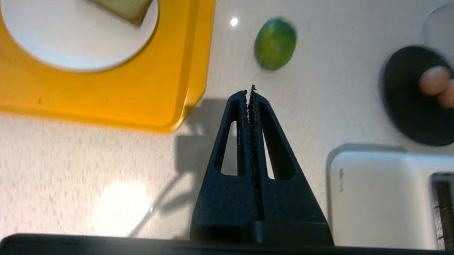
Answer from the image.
Can I get the width of the lime located at x=275, y=44 in meters? Answer: About 0.060 meters
Pick the farther one: the lime located at x=275, y=44 or the black dish located at x=411, y=105. Answer: The black dish
How far is it from the lime located at x=275, y=44 over to the black dish located at x=411, y=105 in meters? Answer: About 0.292 meters
